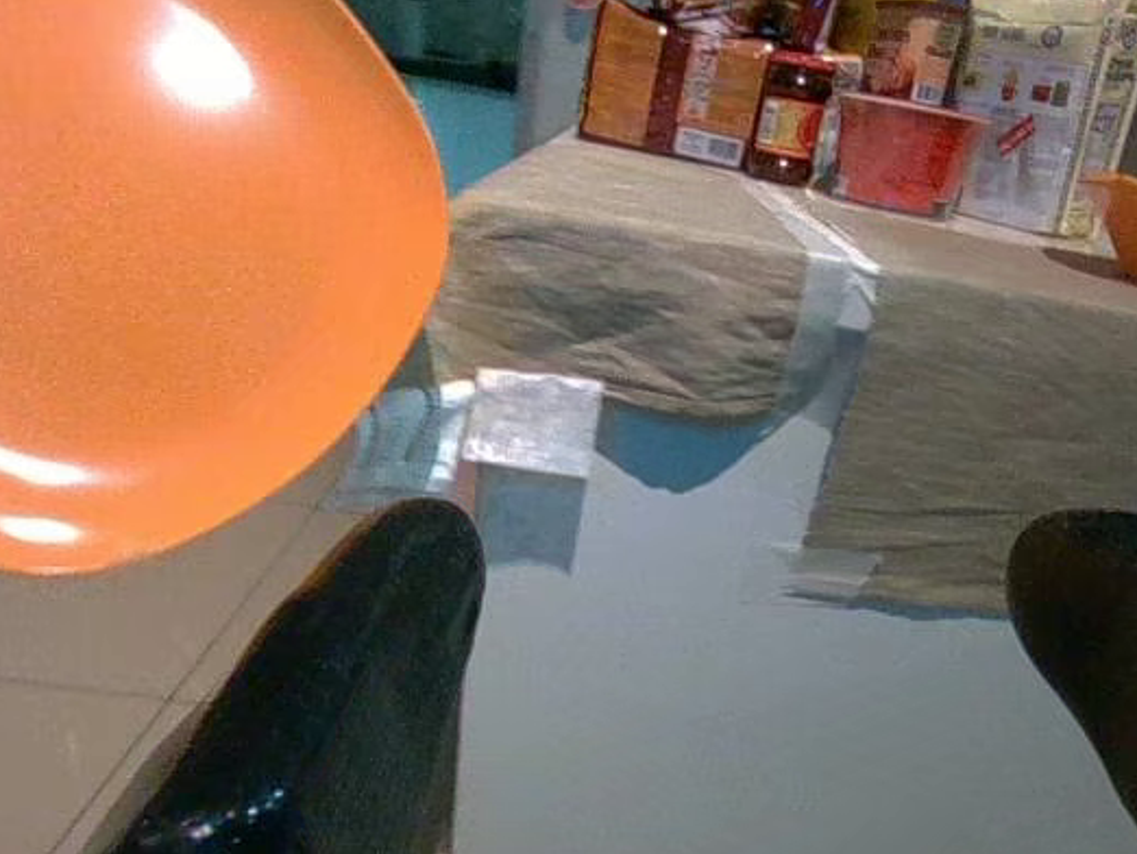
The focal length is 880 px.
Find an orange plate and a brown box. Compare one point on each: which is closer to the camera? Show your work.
Orange plate: pixel (216, 214), depth ≈ 32.5 cm
Brown box: pixel (671, 92), depth ≈ 80.1 cm
Depths: 32.5 < 80.1
Closer: orange plate
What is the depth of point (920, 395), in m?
0.483
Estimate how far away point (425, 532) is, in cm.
8.7
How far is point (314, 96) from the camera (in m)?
0.336
